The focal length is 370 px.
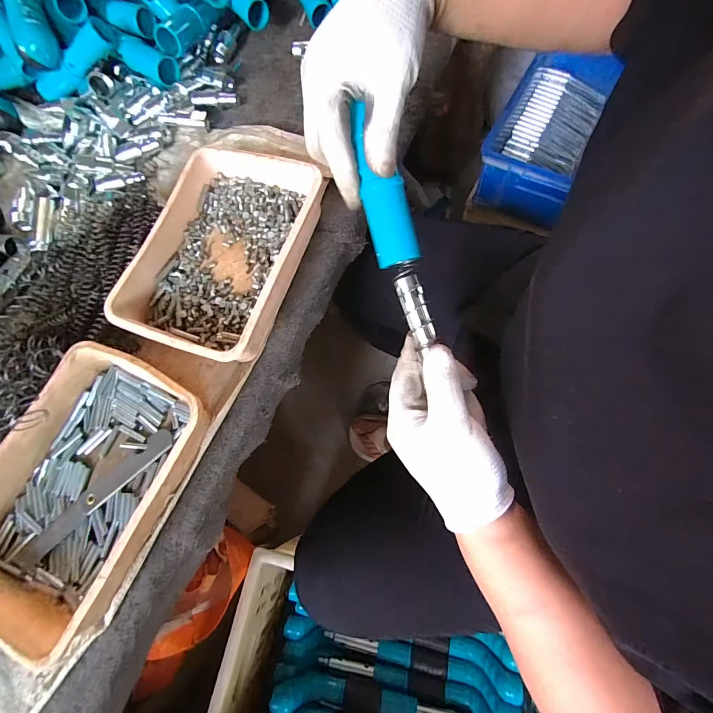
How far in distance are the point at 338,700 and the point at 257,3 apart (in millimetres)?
1003

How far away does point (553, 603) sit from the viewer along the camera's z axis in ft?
0.742

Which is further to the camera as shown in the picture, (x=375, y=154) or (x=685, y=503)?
(x=375, y=154)

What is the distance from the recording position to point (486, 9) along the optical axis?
0.244 metres

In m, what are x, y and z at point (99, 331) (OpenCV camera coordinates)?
(-0.234, -0.023, 0.333)

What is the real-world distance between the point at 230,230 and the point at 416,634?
18.90 inches

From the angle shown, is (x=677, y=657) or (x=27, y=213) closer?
(x=677, y=657)

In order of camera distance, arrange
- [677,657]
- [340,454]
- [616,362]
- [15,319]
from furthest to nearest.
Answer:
[340,454] → [15,319] → [616,362] → [677,657]

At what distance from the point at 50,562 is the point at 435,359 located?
343mm

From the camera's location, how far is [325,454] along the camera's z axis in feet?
2.956

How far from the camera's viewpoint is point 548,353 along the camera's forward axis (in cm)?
23.4

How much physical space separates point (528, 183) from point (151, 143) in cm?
55.1

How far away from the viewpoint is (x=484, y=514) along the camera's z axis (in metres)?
0.239

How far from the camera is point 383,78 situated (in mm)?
221

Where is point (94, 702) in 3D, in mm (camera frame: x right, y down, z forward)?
(-195, 258, 272)

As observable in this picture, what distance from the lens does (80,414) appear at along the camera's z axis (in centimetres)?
32.8

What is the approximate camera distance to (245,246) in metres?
0.360

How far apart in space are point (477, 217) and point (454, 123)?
41.3 centimetres

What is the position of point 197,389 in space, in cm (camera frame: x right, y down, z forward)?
(-14.4, 3.0, 33.0)

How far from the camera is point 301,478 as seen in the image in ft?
2.888

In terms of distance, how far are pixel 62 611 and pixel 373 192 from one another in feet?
1.290

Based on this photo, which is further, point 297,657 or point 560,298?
point 297,657

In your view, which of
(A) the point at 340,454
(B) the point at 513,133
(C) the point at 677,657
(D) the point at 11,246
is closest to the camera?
(C) the point at 677,657
